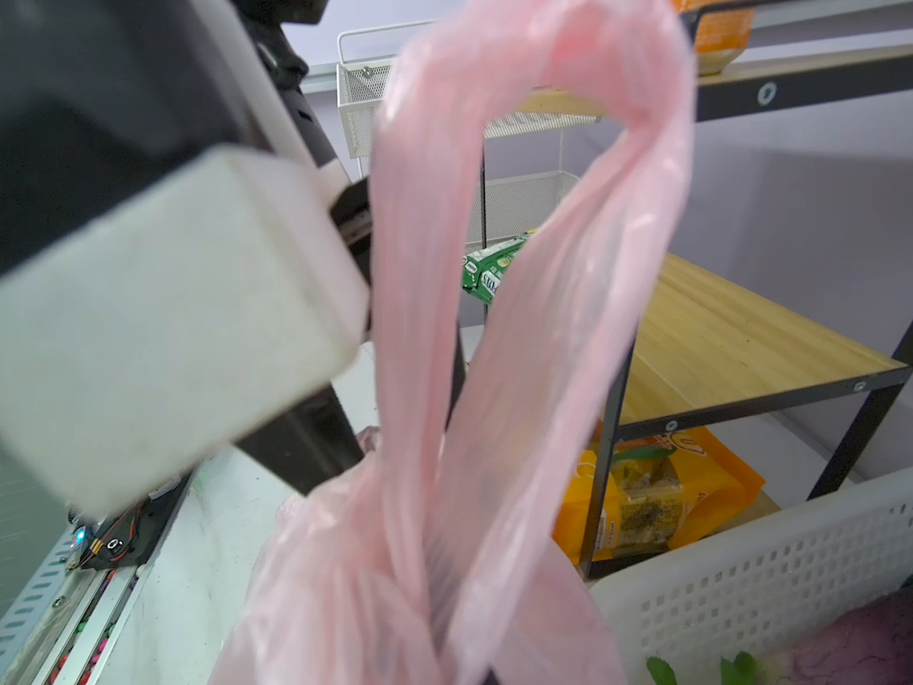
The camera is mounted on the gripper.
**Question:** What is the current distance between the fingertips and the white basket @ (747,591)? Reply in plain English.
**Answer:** Distance from the claw tips to the white basket @ (747,591) is estimated at 28.8 centimeters.

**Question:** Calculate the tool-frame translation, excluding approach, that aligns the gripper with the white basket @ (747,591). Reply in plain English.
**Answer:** To line the gripper up with the white basket @ (747,591) in its own frame, it should move 21.9 centimeters right and 16.6 centimeters down.

